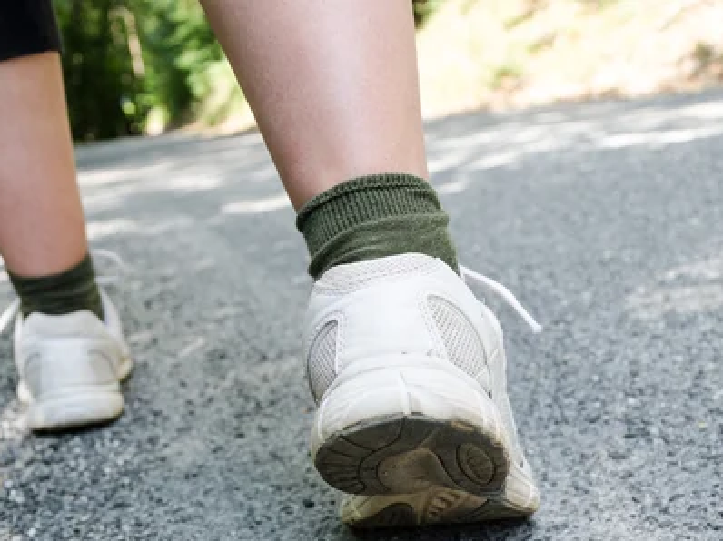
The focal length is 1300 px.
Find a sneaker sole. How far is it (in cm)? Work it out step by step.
Location: (442, 505)
Edges: (340, 514), (538, 496)
Apparent size = √((538 - 340)² + (514 - 496)²) = 199 px
Physical size ≈ 9.8 cm
Depth = focal length × physical size / apparent size = 1300 × 9.8 / 199 = 64.0 cm
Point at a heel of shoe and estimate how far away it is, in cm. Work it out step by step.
Location: (409, 434)
Edges: (313, 431), (504, 440)
Apparent size = √((504 - 313)² + (440 - 431)²) = 191 px
Physical size ≈ 8.4 cm
Depth = focal length × physical size / apparent size = 1300 × 8.4 / 191 = 57.2 cm
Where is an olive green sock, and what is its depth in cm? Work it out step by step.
Location: (375, 222)
Edges: (297, 227), (445, 216)
Apparent size = √((445 - 297)² + (227 - 216)²) = 148 px
Physical size ≈ 7.2 cm
Depth = focal length × physical size / apparent size = 1300 × 7.2 / 148 = 63.2 cm
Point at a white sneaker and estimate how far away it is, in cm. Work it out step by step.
Location: (411, 396)
Edges: (364, 262), (455, 520)
Apparent size = √((455 - 364)² + (520 - 262)²) = 274 px
Physical size ≈ 12.5 cm
Depth = focal length × physical size / apparent size = 1300 × 12.5 / 274 = 59.3 cm
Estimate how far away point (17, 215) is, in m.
0.863
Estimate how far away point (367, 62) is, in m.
0.625
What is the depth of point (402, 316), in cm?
60.2
